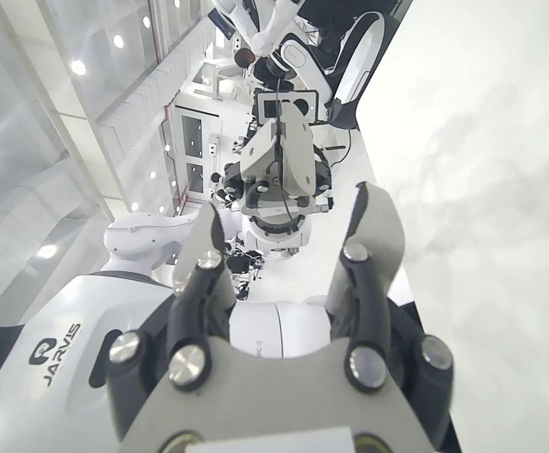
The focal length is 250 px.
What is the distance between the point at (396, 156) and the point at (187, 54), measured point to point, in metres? 6.722 metres or so.
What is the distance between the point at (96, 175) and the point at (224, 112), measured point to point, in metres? 3.081 metres or so.
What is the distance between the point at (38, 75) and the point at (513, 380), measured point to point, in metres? 5.366 metres or so.
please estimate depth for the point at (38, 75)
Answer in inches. Roughly 132.6 inches.
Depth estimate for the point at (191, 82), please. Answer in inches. That's 220.1 inches.
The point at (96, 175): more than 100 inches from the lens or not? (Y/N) Y
